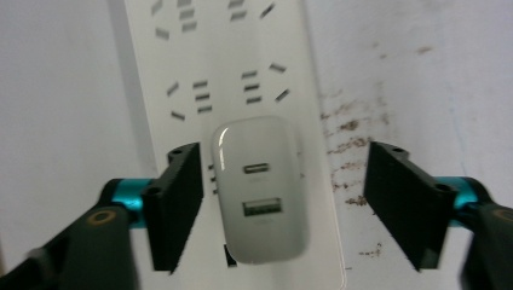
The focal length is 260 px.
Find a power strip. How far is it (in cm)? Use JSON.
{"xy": [182, 67], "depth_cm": 13.2}
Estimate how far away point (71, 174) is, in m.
0.169
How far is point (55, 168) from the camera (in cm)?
17.0
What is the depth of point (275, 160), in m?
0.118
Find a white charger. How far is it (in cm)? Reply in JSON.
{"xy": [260, 186], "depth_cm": 11.8}
